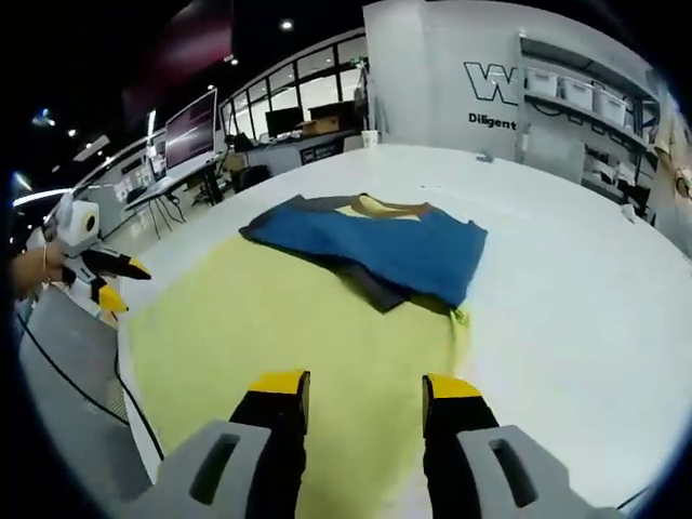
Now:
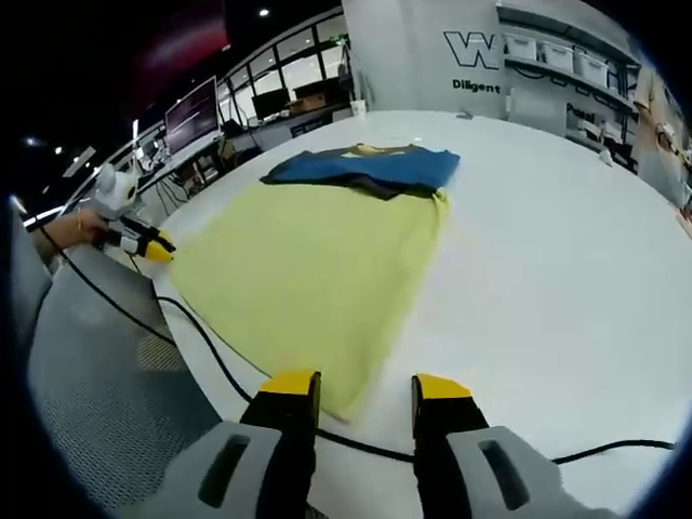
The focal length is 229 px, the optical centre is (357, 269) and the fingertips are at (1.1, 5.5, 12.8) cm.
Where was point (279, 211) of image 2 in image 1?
[251, 287]
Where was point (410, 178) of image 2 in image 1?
[422, 281]
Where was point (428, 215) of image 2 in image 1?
[441, 345]
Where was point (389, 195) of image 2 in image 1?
[390, 305]
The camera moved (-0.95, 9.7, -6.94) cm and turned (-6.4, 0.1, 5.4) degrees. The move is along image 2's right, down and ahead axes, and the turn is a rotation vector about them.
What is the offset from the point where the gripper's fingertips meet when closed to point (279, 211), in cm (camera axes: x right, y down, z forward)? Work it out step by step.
Same point in image 1: (251, 287)
Lens distortion: too large to triangulate
Estimated depth: about 29.7 cm
Right of the camera: about -10.8 cm
Down from the camera: about -8.1 cm
Offset = (right, down, depth) - fingertips = (-10.8, -8.1, 29.7) - (1.1, 5.5, 12.8) = (-11.9, -13.6, 16.9) cm
Would the fingertips close on that exact spot? no
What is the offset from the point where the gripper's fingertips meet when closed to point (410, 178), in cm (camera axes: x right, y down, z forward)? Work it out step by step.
Same point in image 1: (422, 281)
Lens distortion: too large to triangulate
Estimated depth: about 27.1 cm
Right of the camera: about 6.7 cm
Down from the camera: about -11.7 cm
Offset = (right, down, depth) - fingertips = (6.7, -11.7, 27.1) - (1.1, 5.5, 12.8) = (5.6, -17.2, 14.3) cm
Would the fingertips close on that exact spot? no
